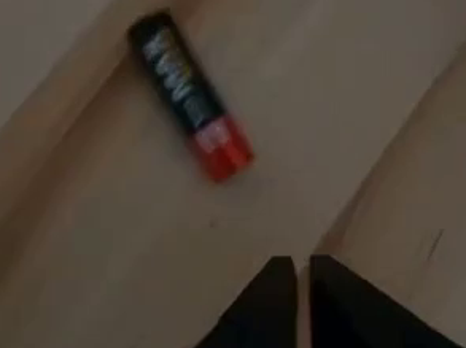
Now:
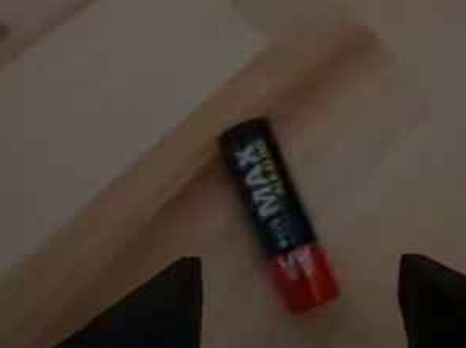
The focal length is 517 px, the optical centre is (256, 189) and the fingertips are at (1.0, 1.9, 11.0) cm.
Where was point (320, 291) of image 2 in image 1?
[237, 158]
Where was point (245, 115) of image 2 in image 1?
[149, 11]
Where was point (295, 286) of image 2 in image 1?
[213, 158]
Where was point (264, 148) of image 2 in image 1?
[170, 39]
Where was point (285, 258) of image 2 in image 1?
[201, 134]
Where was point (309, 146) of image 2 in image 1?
[212, 32]
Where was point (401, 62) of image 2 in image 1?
out of view
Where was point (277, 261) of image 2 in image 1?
[195, 138]
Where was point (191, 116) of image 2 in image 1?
[98, 20]
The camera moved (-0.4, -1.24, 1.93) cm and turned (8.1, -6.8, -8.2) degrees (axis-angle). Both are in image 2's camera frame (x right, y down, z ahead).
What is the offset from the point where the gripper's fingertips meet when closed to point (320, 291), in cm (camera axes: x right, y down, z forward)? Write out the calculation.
Match in image 1: (237, 158)
Lens distortion: small
With the camera's turn undone = (237, 158) rotated by (-8.1, 6.8, 8.2) degrees = (298, 233)
Disparity in y = 233 − 291 = -58 px
Pixels from centre = 233 − 189 = 44 px
Depth = (focal length × move down − pixels from centre × move ahead) ÷ disparity = (517 × (-1.24) − 44 × 1.93) ÷ (-58) = (-641.08 − 84.92) ÷ (-58) = -726 ÷ (-58) = 12.5 cm
Right of the camera = (x − centre x) × depth ÷ focal length = (320 − 256) × 12.5 ÷ 517 = 1.5 cm
Down from the camera = (y − centre y) × depth ÷ focal length = (291 − 189) × 12.5 ÷ 517 = 2.5 cm
Offset = (right, down, depth) − fingertips = (1.5, 2.5, 12.5) − (1.0, 1.9, 11.0) = (0.5, 0.6, 1.5) cm
Between the fingers? maybe
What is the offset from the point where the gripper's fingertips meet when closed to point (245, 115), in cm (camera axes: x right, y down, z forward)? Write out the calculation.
Match in image 1: (149, 11)
Lens distortion: small
With the camera's turn undone = (149, 11) rotated by (-8.1, 6.8, 8.2) degrees = (234, 83)
Disparity in y = 83 − 115 = -32 px
Pixels from centre = 83 − 189 = -106 px
Depth = (focal length × move down − pixels from centre × move ahead) ÷ disparity = (517 × (-1.24) − (-106) × 1.93) ÷ (-32) = (-641.08 − (-204.58)) ÷ (-32) = -436.5 ÷ (-32) = 13.6 cm
Right of the camera = (x − centre x) × depth ÷ focal length = (245 − 256) × 13.6 ÷ 517 = -0.3 cm
Down from the camera = (y − centre y) × depth ÷ focal length = (115 − 189) × 13.6 ÷ 517 = -1.9 cm
Offset = (right, down, depth) − fingertips = (-0.3, -1.9, 13.6) − (1.0, 1.9, 11.0) = (-1.3, -3.8, 2.6) cm
Between the fingers? no
